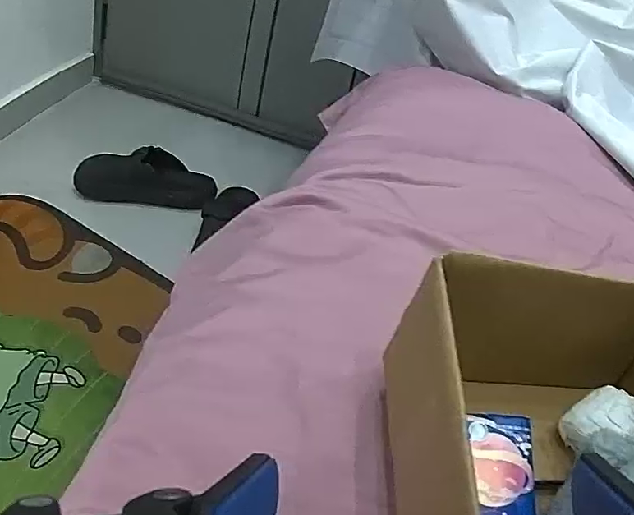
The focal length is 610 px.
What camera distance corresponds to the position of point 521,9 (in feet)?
2.369

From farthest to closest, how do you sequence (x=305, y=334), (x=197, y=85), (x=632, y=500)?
(x=197, y=85)
(x=305, y=334)
(x=632, y=500)

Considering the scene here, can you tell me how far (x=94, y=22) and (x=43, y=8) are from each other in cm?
21.2

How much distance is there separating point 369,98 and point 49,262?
679 mm

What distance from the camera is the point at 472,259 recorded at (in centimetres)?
29.9

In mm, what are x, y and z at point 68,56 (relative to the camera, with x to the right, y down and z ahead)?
(-654, -521, 1431)

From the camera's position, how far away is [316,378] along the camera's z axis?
13.38 inches

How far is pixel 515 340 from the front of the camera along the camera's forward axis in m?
0.330

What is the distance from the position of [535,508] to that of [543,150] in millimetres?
418

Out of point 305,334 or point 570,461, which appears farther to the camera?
point 305,334

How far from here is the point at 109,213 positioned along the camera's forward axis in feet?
3.752

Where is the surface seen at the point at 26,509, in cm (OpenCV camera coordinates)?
(-5.0, 4.0, 8.8)

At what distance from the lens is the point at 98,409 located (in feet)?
2.691

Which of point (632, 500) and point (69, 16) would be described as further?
point (69, 16)

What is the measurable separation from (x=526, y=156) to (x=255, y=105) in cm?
96.5

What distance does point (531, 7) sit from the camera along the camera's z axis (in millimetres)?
742

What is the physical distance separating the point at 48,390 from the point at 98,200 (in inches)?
18.05

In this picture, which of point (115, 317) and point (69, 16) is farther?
point (69, 16)

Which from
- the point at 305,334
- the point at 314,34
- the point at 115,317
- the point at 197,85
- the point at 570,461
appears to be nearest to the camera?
the point at 570,461

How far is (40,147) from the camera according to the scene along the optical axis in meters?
1.288

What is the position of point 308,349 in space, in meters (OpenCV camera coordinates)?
(-0.005, 0.053, 0.354)

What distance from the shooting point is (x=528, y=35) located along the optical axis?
2.359ft

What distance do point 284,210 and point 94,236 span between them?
745mm
